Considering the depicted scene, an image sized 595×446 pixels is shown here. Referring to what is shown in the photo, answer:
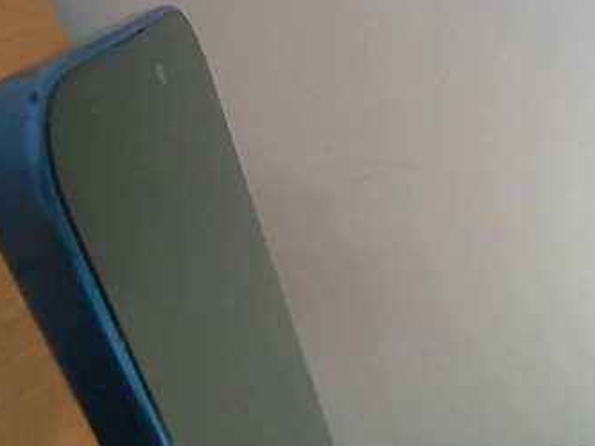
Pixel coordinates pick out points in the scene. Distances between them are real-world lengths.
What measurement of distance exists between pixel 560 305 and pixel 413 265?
171 mm

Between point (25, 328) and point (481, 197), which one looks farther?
point (481, 197)

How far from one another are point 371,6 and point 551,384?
0.475 meters

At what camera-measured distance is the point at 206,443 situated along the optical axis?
3.71 inches

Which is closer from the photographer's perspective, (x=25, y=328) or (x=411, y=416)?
(x=25, y=328)

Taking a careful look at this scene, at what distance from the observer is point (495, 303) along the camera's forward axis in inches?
30.38

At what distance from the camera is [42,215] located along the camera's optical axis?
7.1cm

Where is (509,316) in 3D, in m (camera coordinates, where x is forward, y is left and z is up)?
(0.776, -0.239, -0.105)

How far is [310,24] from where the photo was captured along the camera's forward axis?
26.75 inches

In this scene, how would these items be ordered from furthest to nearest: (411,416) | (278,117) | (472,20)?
(411,416), (278,117), (472,20)

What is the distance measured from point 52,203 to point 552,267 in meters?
0.743

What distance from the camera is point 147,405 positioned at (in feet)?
0.261

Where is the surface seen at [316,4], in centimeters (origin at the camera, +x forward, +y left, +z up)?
(67.3, -1.8, 20.8)

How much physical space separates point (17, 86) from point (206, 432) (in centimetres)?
5.0

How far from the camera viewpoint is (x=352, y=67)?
0.691 metres

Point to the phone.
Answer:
(174, 296)

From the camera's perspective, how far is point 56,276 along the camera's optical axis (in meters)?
0.073

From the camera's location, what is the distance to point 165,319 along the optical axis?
0.298ft
